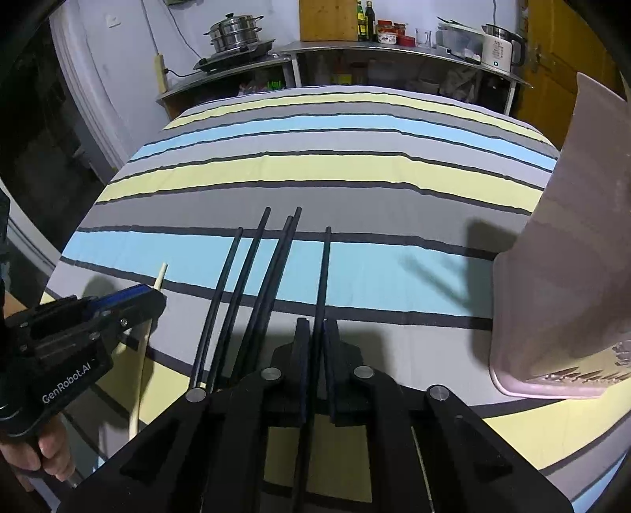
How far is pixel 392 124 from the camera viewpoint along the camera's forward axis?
9.52 inches

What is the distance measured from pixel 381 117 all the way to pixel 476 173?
0.459 ft

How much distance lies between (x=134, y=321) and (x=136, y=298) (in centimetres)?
1.5

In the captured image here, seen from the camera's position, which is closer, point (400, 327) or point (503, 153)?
point (400, 327)

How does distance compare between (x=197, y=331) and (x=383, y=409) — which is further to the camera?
(x=197, y=331)

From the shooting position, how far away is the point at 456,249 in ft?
0.468

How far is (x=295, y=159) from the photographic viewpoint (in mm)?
216

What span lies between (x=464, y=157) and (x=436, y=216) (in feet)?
0.359

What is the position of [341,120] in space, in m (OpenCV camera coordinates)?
(0.034, -0.175, 0.257)

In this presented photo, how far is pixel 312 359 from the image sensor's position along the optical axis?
0.380 feet

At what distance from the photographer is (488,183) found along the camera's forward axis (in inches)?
6.92

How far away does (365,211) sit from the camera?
16.8 cm

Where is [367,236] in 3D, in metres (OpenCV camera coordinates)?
(0.036, -0.018, 0.156)

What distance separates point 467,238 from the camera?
14.7 cm

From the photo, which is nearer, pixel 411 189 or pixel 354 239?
pixel 354 239

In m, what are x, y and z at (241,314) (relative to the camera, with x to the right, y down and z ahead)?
(-0.043, 0.030, 0.138)

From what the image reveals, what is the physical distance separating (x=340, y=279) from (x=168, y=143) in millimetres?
368

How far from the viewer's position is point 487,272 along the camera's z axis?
0.131m

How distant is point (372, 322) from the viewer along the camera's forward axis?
12.6 cm

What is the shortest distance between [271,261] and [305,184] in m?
0.076

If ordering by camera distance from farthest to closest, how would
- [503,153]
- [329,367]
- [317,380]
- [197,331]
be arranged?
[503,153], [197,331], [317,380], [329,367]

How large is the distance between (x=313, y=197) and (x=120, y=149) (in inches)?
48.91

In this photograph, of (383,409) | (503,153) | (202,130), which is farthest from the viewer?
(202,130)
